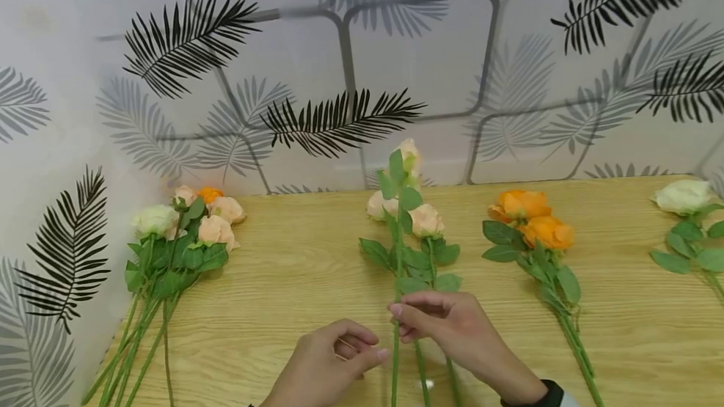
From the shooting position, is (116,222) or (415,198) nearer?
(415,198)

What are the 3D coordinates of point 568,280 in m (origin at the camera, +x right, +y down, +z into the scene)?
(0.295, 0.122, 0.575)

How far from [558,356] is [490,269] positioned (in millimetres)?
154

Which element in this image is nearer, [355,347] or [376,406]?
[355,347]

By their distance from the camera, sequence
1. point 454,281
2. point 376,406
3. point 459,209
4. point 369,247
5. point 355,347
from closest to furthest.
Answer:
point 355,347, point 376,406, point 454,281, point 369,247, point 459,209

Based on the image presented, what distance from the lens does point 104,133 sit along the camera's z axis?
22.99 inches

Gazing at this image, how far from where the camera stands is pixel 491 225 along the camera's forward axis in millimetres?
684

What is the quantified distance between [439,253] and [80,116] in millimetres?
603

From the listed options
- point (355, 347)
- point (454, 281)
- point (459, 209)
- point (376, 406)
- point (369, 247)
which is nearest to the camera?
point (355, 347)

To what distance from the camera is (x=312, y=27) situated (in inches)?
19.41

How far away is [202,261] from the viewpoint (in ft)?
2.108

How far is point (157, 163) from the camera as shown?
0.702 metres

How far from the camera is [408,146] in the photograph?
52.6 cm

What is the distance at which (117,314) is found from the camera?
59.0 centimetres

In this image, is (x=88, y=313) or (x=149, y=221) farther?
(x=149, y=221)

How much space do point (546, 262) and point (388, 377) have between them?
0.979 feet

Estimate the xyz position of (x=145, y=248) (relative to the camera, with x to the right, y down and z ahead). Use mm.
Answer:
(-355, 81, 593)

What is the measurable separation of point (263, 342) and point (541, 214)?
0.495m

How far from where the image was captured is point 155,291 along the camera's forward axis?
2.046 feet

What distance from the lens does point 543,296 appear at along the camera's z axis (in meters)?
0.569

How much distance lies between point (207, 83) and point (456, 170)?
46.5 centimetres

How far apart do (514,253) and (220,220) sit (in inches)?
19.97

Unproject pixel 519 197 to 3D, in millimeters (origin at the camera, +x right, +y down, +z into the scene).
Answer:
(264, -11, 667)
